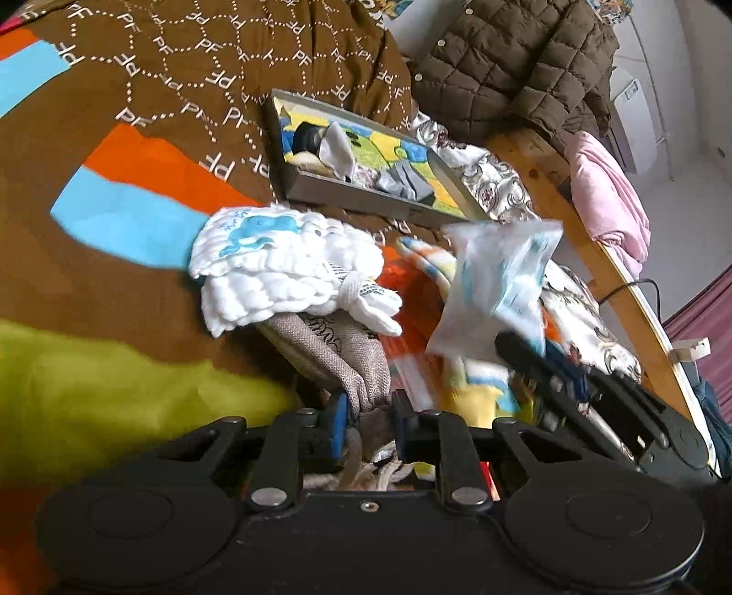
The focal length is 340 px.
What distance separates the grey tray at 348,199 from the camera?

37.6 centimetres

What distance separates point 596,336 from the camera?

45.7 centimetres

What distance separates the brown blanket at 183,92 from the camera?

27.4 centimetres

What distance separates point 567,106 from the camera?

60.3 centimetres

What distance separates point 425,124 from the camera?

76.1 centimetres

What distance separates point 471,164 from the camera?

68.6 centimetres

What's the range from the camera to point 487,139?

79.0 centimetres

